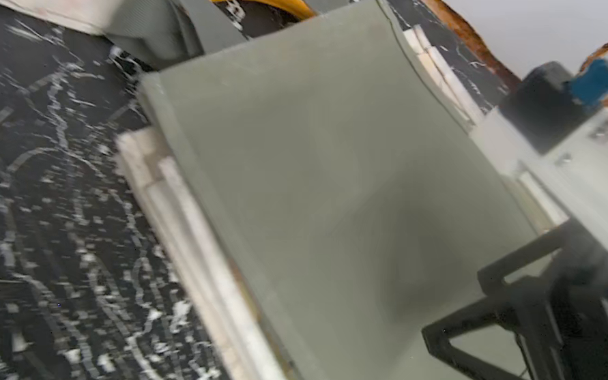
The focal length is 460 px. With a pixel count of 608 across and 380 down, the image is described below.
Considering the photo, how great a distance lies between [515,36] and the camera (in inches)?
22.60

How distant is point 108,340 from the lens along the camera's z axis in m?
0.292

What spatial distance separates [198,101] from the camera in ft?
1.040

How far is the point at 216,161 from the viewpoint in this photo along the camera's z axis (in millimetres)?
313

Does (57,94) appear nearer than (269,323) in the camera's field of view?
No

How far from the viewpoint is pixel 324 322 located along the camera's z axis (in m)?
0.310

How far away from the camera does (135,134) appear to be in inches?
13.43

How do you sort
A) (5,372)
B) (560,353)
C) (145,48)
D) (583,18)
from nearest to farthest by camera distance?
(560,353)
(5,372)
(145,48)
(583,18)

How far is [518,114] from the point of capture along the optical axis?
221mm

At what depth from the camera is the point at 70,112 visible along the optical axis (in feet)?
1.137

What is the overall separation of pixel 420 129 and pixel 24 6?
353 mm

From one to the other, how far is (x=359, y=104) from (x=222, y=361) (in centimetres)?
21.3

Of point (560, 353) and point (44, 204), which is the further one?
point (44, 204)

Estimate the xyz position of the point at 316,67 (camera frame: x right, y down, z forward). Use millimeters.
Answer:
(9, -96, 373)

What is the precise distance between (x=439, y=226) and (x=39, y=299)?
0.292 metres

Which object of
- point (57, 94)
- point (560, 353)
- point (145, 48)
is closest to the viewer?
point (560, 353)

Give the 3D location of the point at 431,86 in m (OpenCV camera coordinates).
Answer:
(0.116, -0.091, 0.428)

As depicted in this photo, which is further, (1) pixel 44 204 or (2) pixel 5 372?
(1) pixel 44 204

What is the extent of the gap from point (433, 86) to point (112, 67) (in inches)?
11.38

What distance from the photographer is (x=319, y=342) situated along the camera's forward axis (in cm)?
30.4

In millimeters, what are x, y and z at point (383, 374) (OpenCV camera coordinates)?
(51, 112, 315)

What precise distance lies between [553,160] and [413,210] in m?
0.159

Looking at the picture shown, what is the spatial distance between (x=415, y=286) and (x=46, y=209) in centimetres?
26.8
